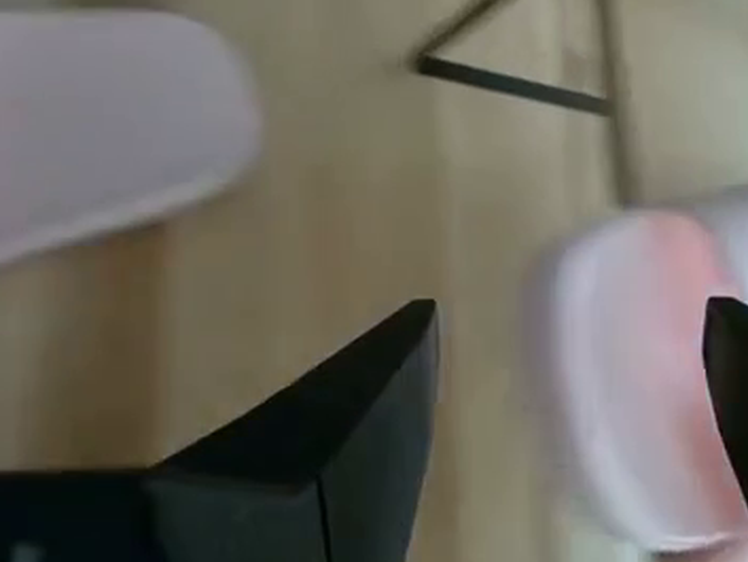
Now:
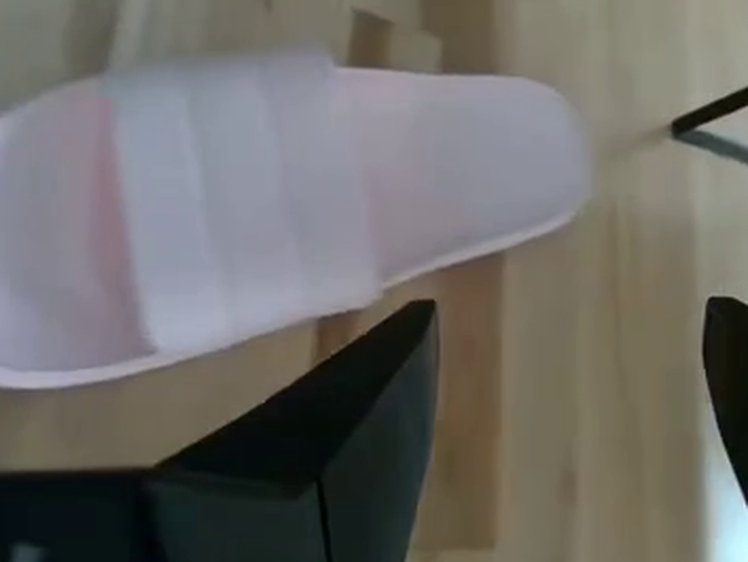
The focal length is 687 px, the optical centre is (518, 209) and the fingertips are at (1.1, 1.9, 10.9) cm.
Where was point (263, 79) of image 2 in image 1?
out of view
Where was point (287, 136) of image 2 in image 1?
out of view
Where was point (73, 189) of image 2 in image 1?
out of view
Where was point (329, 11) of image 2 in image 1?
out of view
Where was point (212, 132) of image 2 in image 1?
out of view
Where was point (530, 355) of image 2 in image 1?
[204, 336]
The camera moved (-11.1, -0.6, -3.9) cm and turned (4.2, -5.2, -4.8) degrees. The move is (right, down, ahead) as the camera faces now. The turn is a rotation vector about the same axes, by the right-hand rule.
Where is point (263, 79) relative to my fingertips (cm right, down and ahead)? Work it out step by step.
In image 1: out of view, so can't triangulate
Depth ~ 22.2 cm
Right of the camera = (x - centre x) * depth / focal length = (263 - 518) * 22.2 / 687 = -8.2 cm
Down from the camera = (y - centre y) * depth / focal length = (79 - 209) * 22.2 / 687 = -4.2 cm
From the fingertips = (right, down, depth) - fingertips = (-8.2, -4.2, 22.2) - (1.1, 1.9, 10.9) = (-9.3, -6.1, 11.3) cm
Would closing now pinch that exact spot? no
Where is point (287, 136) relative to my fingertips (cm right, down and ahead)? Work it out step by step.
In image 1: out of view, so can't triangulate
Depth ~ 21.7 cm
Right of the camera = (x - centre x) * depth / focal length = (287 - 518) * 21.7 / 687 = -7.3 cm
Down from the camera = (y - centre y) * depth / focal length = (136 - 209) * 21.7 / 687 = -2.3 cm
From the fingertips = (right, down, depth) - fingertips = (-7.3, -2.3, 21.7) - (1.1, 1.9, 10.9) = (-8.4, -4.2, 10.8) cm
Would closing now pinch that exact spot? no
